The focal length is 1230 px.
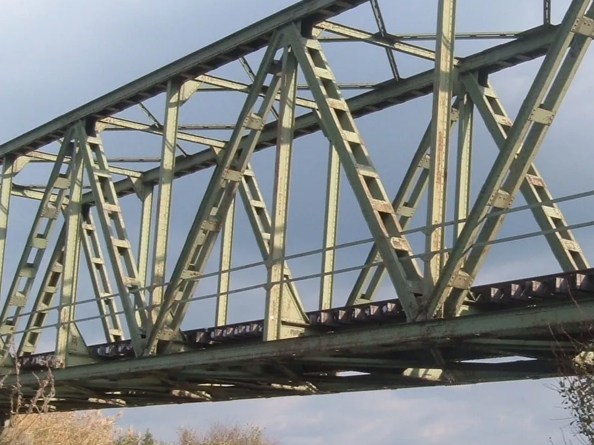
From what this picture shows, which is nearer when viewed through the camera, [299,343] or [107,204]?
[299,343]

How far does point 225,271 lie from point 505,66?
567 centimetres

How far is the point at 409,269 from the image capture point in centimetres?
1562

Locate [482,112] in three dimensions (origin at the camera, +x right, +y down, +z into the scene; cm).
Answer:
(277, -165, 1837)

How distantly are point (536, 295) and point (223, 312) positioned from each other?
9384mm

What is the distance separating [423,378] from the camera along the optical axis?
59.1 feet

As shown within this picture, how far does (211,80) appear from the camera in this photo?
22703 mm

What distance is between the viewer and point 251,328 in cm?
1904

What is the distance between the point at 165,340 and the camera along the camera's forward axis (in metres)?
20.9

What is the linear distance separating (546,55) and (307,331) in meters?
6.01

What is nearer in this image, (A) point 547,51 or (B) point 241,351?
(A) point 547,51

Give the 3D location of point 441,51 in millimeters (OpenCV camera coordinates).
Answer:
(1838, -2170, 15666)

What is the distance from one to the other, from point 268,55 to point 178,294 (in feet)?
14.2

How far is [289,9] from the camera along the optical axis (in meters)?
18.8

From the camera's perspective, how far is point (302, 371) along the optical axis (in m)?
19.5

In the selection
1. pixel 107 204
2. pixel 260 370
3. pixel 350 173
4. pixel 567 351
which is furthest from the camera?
pixel 107 204

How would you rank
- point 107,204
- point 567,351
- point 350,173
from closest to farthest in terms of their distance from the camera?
point 567,351 < point 350,173 < point 107,204

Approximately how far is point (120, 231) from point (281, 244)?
5388 mm

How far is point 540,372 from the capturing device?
16.4 m

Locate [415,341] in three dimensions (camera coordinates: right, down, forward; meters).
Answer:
(1.43, 1.43, 14.79)

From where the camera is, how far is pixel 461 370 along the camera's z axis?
16789 millimetres

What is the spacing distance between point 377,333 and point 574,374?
184 inches

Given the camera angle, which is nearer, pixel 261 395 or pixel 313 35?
pixel 313 35
